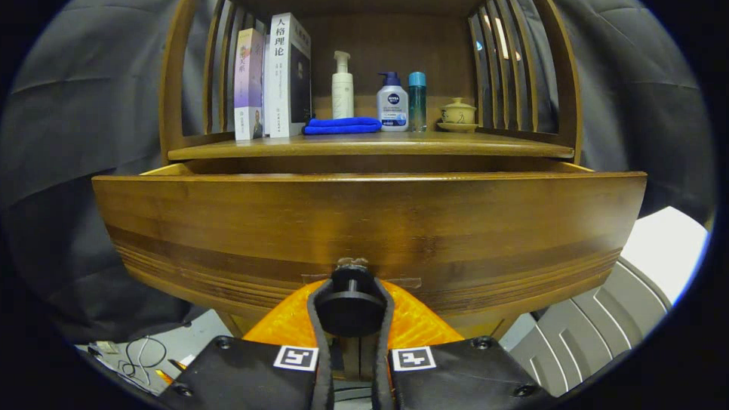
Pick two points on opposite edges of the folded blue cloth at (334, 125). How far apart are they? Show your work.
True span ≈ 13.2 cm
Edges: (305, 127), (381, 124)
Apparent span = sqrt((381 - 305)^2 + (127 - 124)^2) = 76 px
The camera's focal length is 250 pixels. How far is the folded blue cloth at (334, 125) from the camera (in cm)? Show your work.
Depth = focal length * true span / apparent span = 250 * 13.2 / 76 = 43.4 cm
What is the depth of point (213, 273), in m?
0.158
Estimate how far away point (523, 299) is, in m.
0.149
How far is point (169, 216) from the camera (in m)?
0.149
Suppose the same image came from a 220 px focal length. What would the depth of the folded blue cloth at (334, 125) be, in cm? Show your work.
Depth = focal length * true span / apparent span = 220 * 13.2 / 76 = 38.2 cm
